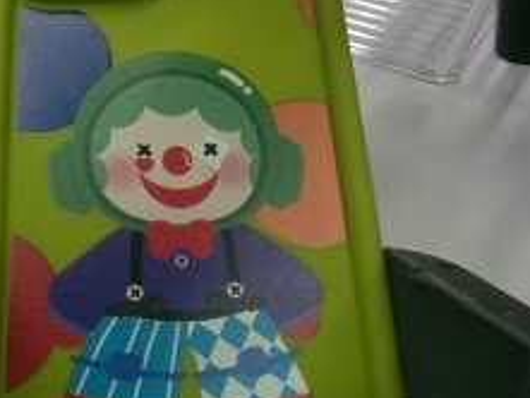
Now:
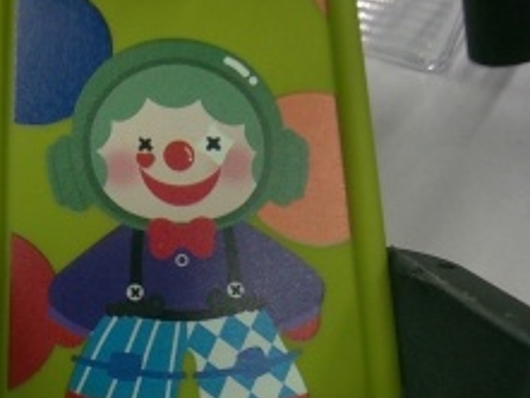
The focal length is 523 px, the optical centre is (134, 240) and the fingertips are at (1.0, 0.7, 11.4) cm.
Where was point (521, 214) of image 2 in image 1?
[528, 222]
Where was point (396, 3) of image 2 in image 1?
[407, 16]
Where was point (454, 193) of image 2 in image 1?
[464, 201]
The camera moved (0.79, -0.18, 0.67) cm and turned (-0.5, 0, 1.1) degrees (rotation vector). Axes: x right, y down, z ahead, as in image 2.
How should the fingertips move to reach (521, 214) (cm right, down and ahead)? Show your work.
Same point in image 1: (528, 222)
Lens distortion: small
Without the rotation = (528, 222) rotated by (0.5, 0, -1.1) degrees = (528, 210)
Parallax in x = 528 - 521 = 7 px, too small to triangulate
Estimated depth ≈ 19.4 cm
Right of the camera = (x - centre x) × depth / focal length = (521 - 134) × 19.4 / 523 = 14.4 cm
Down from the camera = (y - centre y) × depth / focal length = (214 - 240) × 19.4 / 523 = -1.0 cm
From the fingertips = (right, down, depth) - fingertips = (14.4, -1.0, 19.4) - (1.0, 0.7, 11.4) = (13.4, -1.7, 8.0) cm
If I closed now, would that point be between the fingertips? no
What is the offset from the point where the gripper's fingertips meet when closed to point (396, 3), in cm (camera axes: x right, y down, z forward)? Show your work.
Same point in image 1: (407, 16)
Lens distortion: small
Without the rotation = (407, 16) rotated by (0.5, 0, -1.1) degrees = (404, 5)
Parallax in x = 404 - 396 = 8 px, too small to triangulate
Estimated depth ≈ 28.1 cm
Right of the camera ≈ 14.3 cm
Down from the camera ≈ -12.9 cm
From the fingertips = (right, down, depth) - fingertips = (14.3, -12.9, 28.1) - (1.0, 0.7, 11.4) = (13.3, -13.6, 16.7) cm
If I closed now, would that point be between the fingertips? no
